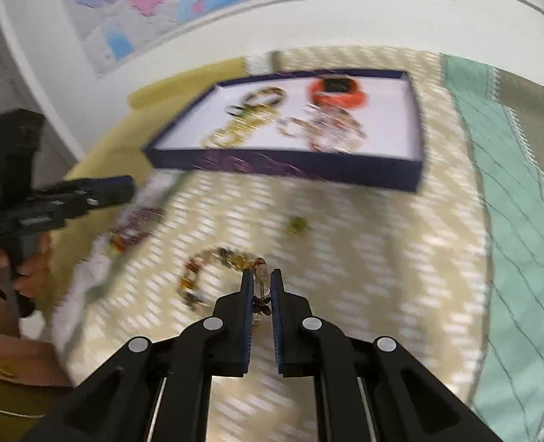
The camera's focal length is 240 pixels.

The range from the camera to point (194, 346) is 7 cm.
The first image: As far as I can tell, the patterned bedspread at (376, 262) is 14 cm from the camera.
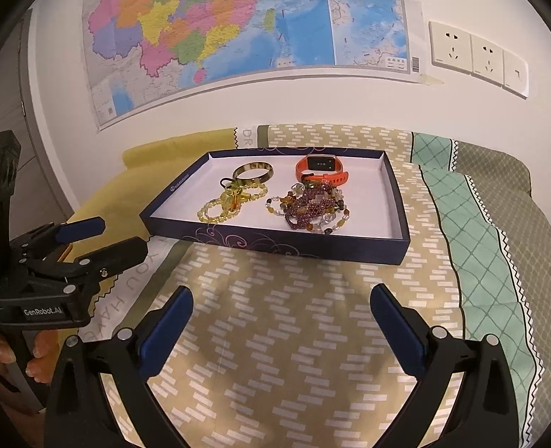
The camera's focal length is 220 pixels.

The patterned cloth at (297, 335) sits 14 cm from the camera.
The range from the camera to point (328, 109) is 36 cm.
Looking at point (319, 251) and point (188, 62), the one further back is point (188, 62).
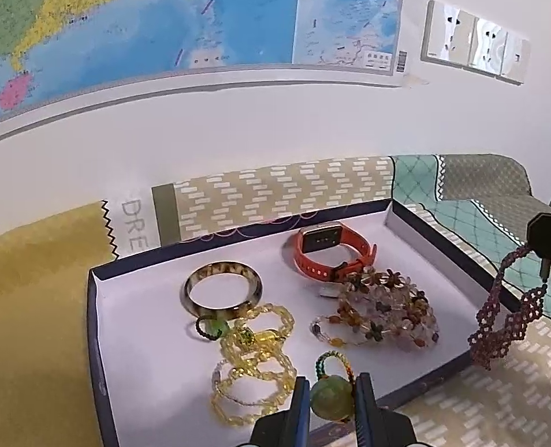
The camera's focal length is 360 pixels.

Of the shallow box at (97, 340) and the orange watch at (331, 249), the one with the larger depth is the orange watch.
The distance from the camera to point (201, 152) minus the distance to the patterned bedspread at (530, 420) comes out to 20 cm.
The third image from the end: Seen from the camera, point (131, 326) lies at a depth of 15 cm.
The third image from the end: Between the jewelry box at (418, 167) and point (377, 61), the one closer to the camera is the jewelry box at (418, 167).
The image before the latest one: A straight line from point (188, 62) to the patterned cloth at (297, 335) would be 52 cm long.
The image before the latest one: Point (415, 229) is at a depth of 20 cm.
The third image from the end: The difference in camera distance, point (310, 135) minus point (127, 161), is -10 cm.
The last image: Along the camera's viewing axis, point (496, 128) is 52 cm out.
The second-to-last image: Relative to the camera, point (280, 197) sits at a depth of 28 cm.
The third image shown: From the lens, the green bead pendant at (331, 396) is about 11 cm away.
